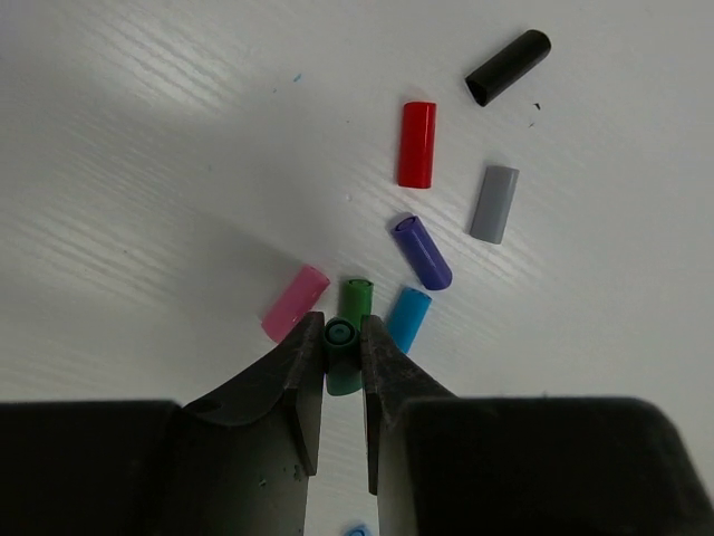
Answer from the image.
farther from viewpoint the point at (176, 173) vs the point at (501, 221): the point at (501, 221)
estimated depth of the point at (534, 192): 0.18 meters
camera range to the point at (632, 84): 0.18 meters
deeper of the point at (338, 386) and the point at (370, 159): the point at (370, 159)
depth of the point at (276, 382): 0.09 meters
